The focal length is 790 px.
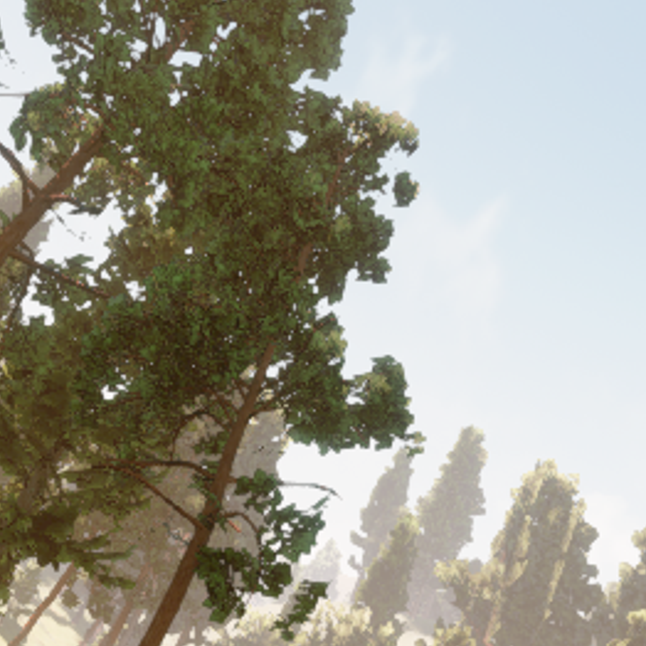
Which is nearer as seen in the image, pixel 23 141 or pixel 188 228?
pixel 23 141

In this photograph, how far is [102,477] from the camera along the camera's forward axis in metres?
34.2

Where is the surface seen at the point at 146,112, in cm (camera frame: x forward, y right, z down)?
(2557, -555, -640)

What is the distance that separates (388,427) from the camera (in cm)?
2425

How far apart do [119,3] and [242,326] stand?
13.0 meters

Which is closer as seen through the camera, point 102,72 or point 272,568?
point 272,568

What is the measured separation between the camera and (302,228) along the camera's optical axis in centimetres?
2767

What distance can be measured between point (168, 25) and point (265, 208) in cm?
719

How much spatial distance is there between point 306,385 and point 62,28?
44.3 ft

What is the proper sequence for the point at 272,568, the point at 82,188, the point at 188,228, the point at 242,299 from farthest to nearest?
1. the point at 82,188
2. the point at 188,228
3. the point at 242,299
4. the point at 272,568

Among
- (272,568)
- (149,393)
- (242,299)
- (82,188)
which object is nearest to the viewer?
(272,568)

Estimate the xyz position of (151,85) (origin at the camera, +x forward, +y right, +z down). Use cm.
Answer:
(2797, -588, -788)

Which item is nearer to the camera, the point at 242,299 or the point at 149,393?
the point at 149,393

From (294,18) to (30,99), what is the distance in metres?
10.4

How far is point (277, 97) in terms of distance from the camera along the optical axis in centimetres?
3014

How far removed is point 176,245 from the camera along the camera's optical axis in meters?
38.1

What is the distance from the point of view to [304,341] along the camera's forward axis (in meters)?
23.7

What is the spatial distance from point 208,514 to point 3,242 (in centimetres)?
1233

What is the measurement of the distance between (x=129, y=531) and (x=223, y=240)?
36.6m

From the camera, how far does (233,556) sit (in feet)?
67.9

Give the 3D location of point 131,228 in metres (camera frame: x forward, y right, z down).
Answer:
(36.28, -8.69, -4.08)

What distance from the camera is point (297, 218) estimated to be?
89.3 ft

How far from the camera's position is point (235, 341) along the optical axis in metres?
24.1
